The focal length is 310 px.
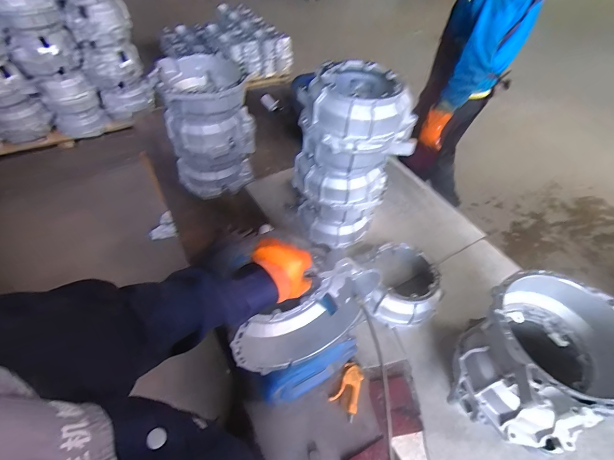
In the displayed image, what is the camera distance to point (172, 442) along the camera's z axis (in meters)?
0.25

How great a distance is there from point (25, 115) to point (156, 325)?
2532mm

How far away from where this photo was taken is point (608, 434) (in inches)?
36.42

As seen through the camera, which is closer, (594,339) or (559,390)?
(559,390)

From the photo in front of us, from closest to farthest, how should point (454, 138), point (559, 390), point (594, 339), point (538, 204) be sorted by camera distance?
point (559, 390), point (594, 339), point (454, 138), point (538, 204)

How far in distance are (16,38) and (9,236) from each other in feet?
4.13

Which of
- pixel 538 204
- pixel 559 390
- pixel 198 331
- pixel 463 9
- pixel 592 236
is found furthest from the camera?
pixel 538 204

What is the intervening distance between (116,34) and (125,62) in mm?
170

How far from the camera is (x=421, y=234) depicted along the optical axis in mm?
1437

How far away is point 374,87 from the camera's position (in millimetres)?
1075

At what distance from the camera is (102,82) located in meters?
2.19

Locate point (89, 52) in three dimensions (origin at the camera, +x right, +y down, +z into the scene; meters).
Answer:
(-1.393, -1.143, 2.013)

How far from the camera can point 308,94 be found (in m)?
1.03

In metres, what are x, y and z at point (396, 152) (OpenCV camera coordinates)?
(0.285, -0.247, 1.000)

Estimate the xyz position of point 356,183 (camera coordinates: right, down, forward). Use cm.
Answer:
(16.7, -16.0, 107.2)

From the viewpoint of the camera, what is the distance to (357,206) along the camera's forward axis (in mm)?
1125

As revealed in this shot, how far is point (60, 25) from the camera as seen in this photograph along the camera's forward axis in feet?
6.24

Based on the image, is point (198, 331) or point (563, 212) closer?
point (198, 331)

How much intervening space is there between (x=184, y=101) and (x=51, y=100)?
1696mm

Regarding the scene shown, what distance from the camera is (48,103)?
214.2cm

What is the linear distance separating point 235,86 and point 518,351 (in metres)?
1.14

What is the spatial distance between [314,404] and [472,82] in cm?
130.0

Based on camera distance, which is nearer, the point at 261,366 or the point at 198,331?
the point at 198,331
